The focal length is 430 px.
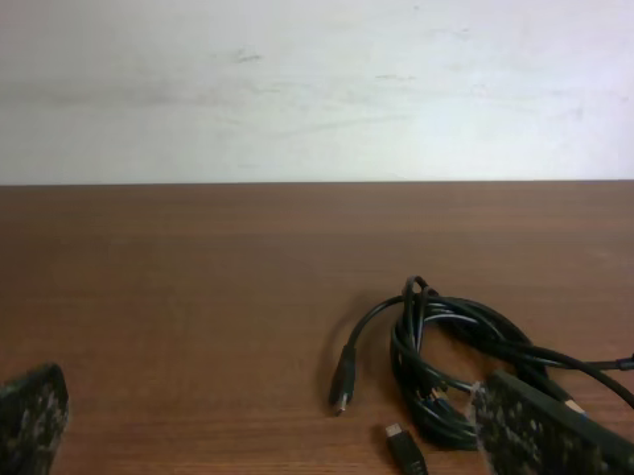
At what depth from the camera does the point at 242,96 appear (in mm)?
562

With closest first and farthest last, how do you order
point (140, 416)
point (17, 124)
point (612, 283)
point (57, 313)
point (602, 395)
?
point (140, 416), point (602, 395), point (57, 313), point (612, 283), point (17, 124)

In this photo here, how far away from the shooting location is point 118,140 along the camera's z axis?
57.6cm

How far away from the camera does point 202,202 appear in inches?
22.22

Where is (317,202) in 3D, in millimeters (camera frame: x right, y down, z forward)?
(0, -46, 573)

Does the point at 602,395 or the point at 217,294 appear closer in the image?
the point at 602,395

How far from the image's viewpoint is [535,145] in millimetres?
628

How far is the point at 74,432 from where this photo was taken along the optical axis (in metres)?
0.266

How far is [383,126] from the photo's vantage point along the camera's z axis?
598 mm

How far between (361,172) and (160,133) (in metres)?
0.289

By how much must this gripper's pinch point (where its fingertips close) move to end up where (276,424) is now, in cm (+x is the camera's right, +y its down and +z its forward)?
(-1.8, 8.9, 18.6)

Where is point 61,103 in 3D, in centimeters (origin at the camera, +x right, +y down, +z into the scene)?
(-34.2, -18.0, 54.5)

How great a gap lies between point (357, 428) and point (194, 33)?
47.9 cm

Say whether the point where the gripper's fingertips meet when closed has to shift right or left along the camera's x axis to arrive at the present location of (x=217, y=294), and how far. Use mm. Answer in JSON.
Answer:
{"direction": "left", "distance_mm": 85}

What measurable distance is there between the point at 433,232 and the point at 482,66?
0.235 metres

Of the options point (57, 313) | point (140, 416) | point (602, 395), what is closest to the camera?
point (140, 416)

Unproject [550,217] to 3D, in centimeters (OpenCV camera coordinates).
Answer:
(28.8, -2.5, 55.6)

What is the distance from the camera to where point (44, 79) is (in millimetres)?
528

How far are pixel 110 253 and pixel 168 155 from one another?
0.652ft

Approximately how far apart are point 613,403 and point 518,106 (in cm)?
41.5

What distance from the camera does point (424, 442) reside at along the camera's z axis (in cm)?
27.6

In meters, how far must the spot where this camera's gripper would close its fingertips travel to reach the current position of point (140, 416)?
0.232

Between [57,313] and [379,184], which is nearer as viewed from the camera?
[57,313]

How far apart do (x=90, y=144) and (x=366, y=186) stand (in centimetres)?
39.4

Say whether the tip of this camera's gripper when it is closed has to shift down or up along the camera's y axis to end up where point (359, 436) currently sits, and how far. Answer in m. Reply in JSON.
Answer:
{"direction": "down", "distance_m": 0.094}

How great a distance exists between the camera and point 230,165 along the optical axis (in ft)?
1.999
